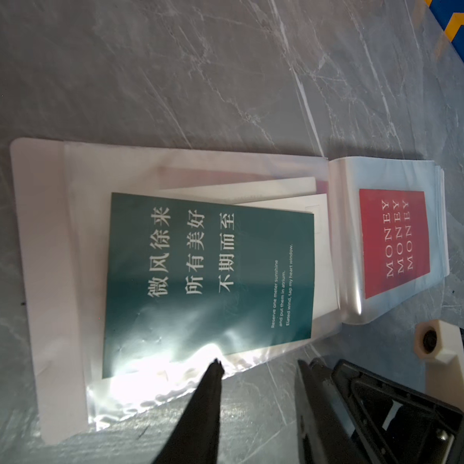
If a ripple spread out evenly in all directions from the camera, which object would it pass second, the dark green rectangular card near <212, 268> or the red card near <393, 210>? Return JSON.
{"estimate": "the red card"}
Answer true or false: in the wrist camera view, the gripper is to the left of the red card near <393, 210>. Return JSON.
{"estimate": "true"}
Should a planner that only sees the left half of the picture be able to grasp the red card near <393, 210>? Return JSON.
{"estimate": "no"}
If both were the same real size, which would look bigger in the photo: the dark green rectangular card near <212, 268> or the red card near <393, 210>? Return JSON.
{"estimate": "the dark green rectangular card"}
